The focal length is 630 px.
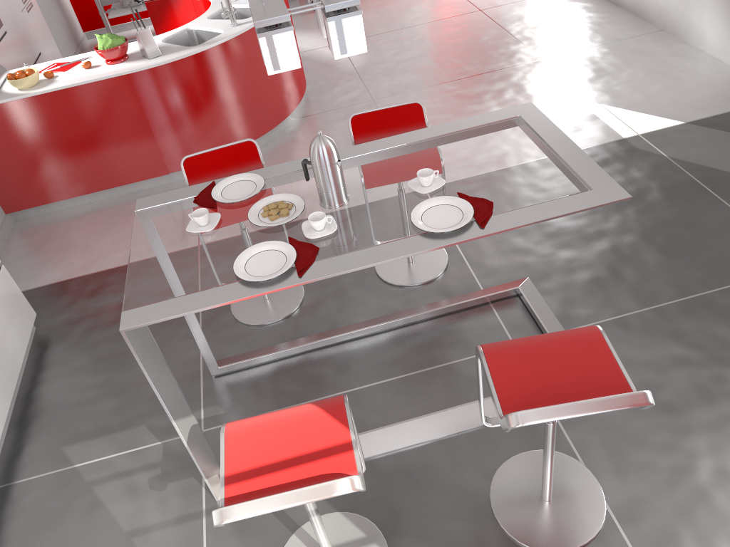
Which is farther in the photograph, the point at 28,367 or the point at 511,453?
the point at 28,367

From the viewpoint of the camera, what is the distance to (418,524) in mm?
2381

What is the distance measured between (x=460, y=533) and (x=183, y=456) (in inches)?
49.4

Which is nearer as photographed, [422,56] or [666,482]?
[666,482]

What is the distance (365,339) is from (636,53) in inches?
145

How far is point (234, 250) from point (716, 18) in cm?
449

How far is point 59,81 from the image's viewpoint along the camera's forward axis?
4203 millimetres

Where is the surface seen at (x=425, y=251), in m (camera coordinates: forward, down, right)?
(2.03, -0.07, 0.19)

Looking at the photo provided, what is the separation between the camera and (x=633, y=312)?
3032 mm

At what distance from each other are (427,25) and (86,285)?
14.3 ft

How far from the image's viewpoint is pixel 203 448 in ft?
8.08

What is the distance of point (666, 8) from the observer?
17.6ft

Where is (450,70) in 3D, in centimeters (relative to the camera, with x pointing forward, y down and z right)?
(551, -177, 74)

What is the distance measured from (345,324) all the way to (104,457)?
129 cm

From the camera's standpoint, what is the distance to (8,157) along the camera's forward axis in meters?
4.33

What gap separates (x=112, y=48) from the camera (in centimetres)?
420

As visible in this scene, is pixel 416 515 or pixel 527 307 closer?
pixel 416 515

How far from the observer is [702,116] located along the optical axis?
429 centimetres

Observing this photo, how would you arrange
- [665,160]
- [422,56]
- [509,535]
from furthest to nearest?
[422,56], [665,160], [509,535]

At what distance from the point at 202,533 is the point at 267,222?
4.13 feet

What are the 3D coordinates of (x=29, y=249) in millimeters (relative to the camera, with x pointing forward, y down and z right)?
(4318, -163, -2291)

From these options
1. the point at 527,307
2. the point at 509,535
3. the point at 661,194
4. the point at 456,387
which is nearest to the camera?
the point at 509,535

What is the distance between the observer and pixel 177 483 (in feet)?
8.81
